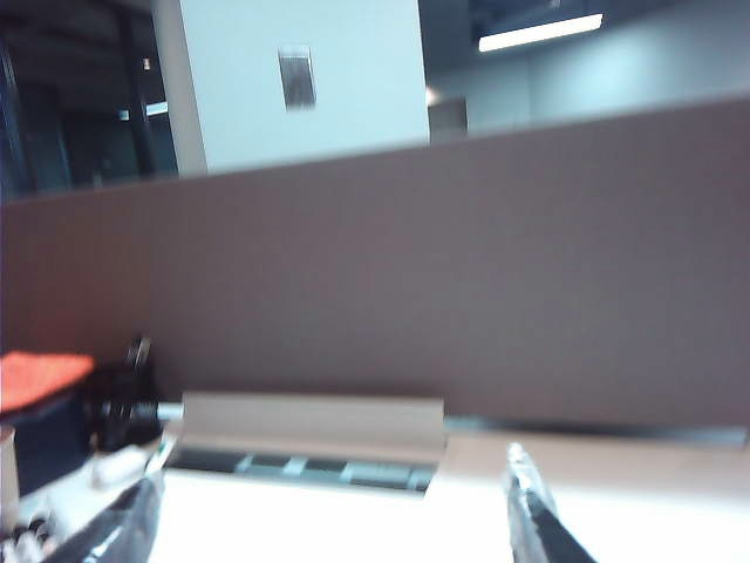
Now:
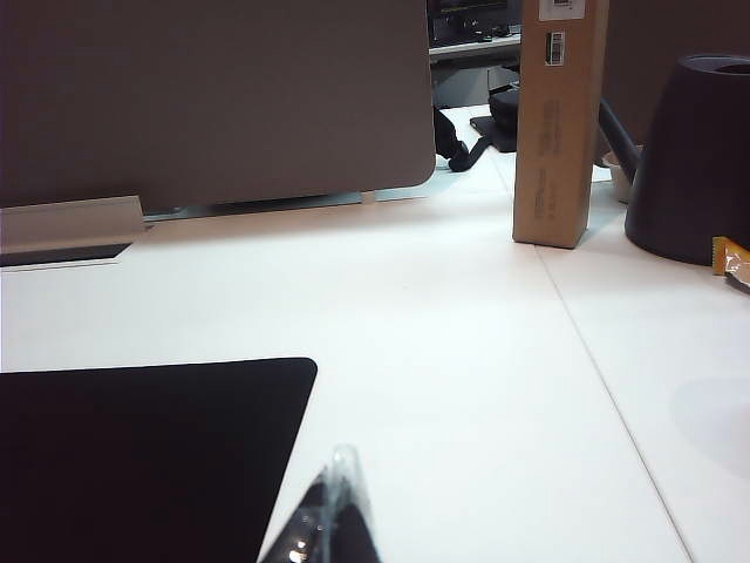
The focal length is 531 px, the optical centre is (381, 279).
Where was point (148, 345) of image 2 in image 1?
out of view
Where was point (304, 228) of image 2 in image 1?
[682, 483]
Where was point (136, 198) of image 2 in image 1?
[440, 405]
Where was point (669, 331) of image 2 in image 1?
out of view
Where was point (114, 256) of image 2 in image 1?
[421, 490]
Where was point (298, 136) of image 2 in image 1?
[666, 351]
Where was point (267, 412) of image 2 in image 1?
out of view
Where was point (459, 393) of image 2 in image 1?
out of view
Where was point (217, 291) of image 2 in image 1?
out of view
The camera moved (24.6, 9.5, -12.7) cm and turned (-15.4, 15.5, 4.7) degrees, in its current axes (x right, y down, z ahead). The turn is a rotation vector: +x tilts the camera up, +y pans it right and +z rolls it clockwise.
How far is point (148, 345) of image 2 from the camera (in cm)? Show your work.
In image 1: out of view, so can't triangulate
Depth ≈ 47.8 cm
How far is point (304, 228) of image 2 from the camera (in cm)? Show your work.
In image 1: (682, 483)
Lens distortion: small
Without the rotation = (682, 483) rotated by (15.4, -15.5, -4.7) degrees = (510, 303)
Parallax in x = 510 - 304 = 206 px
Pixels from centre = 510 - 381 = 129 px
Depth = (focal length × move right - pixels from centre × move ahead) / parallax = (531 × 24.6 - 129 × (-12.7)) / 206 = (13062.6 - (-1638.3)) / 206 = 14700.9 / 206 = 71.4 cm
